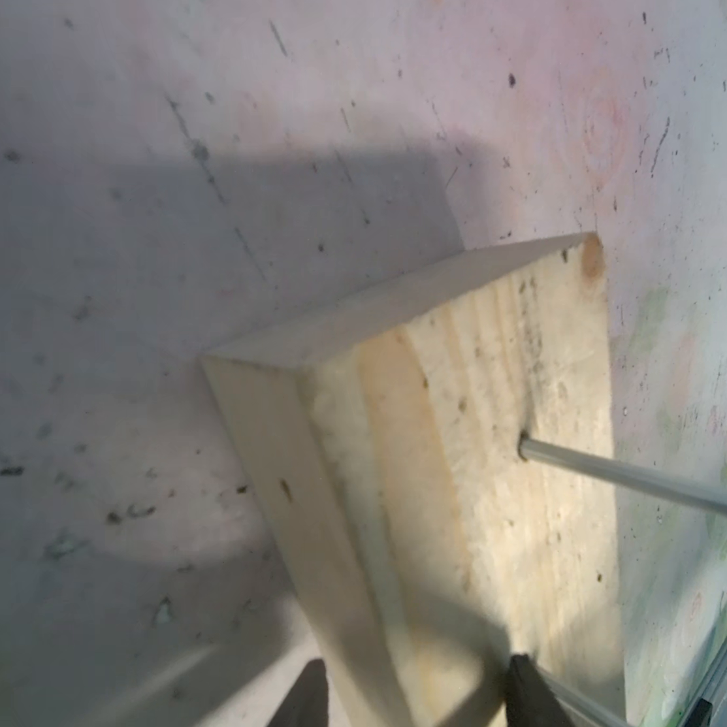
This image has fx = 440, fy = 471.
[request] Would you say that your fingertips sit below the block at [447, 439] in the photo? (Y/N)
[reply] Y
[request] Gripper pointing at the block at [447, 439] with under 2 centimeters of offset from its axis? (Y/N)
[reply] N
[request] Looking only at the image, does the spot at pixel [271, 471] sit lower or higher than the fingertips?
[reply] higher
